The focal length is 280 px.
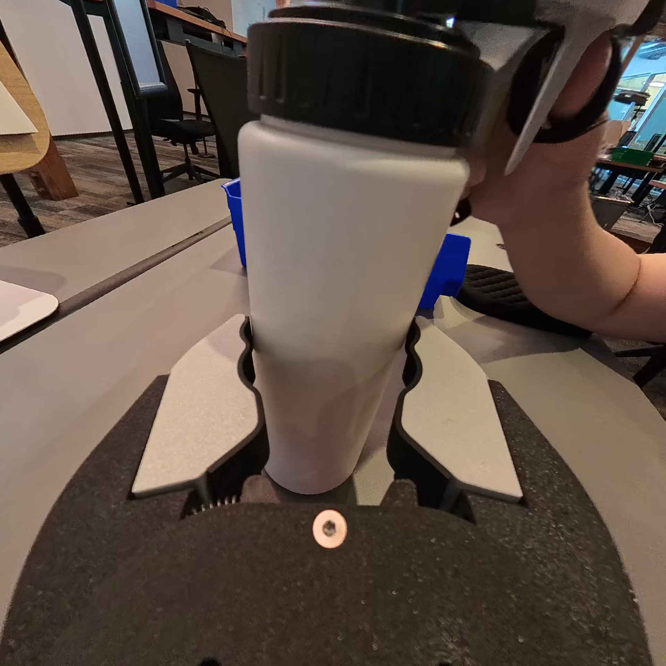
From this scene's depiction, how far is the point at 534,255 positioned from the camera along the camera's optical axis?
0.231 m

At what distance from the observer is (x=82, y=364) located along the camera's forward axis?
230 mm

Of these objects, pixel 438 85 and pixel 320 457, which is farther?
pixel 320 457

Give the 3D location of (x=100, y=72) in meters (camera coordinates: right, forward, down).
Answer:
(-1.084, 1.302, -1.213)

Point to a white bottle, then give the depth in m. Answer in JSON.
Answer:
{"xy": [346, 252], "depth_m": 0.076}

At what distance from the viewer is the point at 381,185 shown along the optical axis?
0.066 meters

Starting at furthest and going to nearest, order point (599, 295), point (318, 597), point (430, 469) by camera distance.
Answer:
point (599, 295)
point (430, 469)
point (318, 597)

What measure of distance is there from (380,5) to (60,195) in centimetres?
323.9

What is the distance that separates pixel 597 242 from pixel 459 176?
0.782ft

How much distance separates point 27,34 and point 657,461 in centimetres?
587.7

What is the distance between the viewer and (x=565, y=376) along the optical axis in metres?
0.299

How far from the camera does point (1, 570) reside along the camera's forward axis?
13.4 centimetres

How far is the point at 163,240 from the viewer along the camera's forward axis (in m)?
0.416

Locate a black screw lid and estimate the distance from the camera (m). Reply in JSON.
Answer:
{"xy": [360, 72], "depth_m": 0.055}

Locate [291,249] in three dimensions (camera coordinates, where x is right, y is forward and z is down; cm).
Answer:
(-1.2, 7.9, -2.4)

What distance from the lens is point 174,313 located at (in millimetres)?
294

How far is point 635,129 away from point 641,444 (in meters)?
6.801

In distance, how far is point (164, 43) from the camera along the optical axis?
4194mm

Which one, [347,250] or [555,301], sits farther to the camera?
[555,301]

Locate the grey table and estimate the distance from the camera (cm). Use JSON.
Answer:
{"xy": [108, 342], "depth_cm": 25.1}
